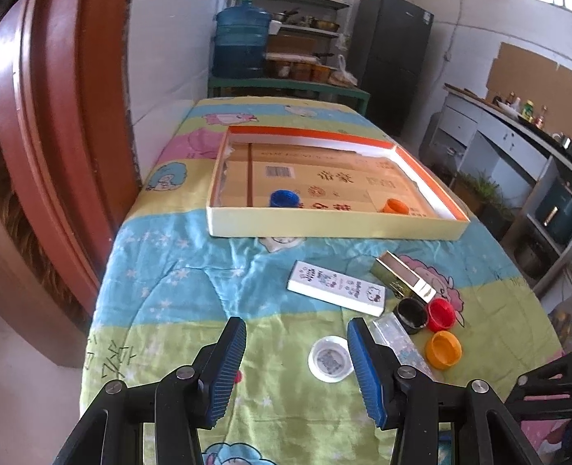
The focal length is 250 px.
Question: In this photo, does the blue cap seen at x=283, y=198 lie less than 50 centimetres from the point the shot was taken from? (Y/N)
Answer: Y

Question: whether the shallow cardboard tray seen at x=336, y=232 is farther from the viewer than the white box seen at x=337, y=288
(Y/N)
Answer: Y

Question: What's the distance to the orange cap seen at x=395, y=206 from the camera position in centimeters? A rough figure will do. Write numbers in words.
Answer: Twenty-nine centimetres

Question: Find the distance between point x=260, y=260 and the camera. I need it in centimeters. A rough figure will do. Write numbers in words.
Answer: Twenty-one centimetres

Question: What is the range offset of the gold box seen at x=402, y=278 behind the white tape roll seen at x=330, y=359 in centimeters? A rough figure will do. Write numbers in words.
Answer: Four centimetres

